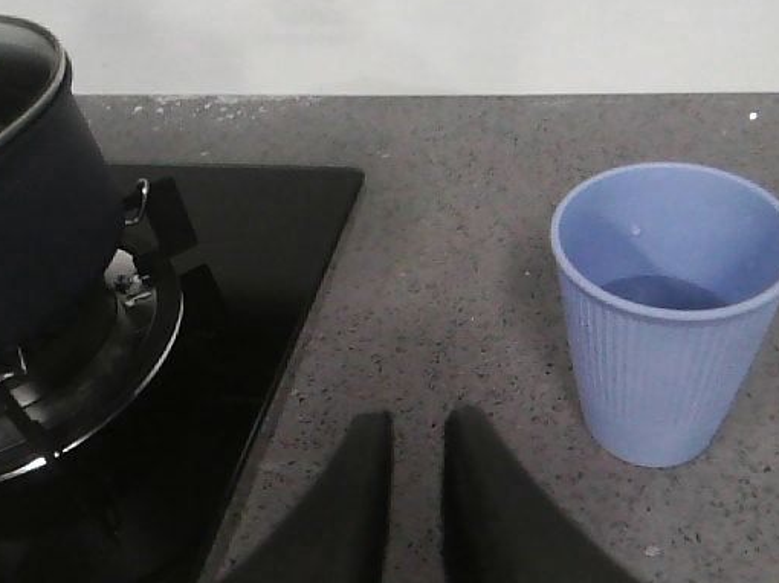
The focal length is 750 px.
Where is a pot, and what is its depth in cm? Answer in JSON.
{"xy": [28, 215], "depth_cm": 29.4}
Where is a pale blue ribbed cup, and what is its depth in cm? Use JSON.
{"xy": [680, 255], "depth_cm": 29.2}
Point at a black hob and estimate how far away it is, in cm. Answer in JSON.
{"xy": [86, 553], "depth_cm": 7.5}
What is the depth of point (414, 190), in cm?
47.4
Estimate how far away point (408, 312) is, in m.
0.396
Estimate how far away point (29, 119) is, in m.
0.287
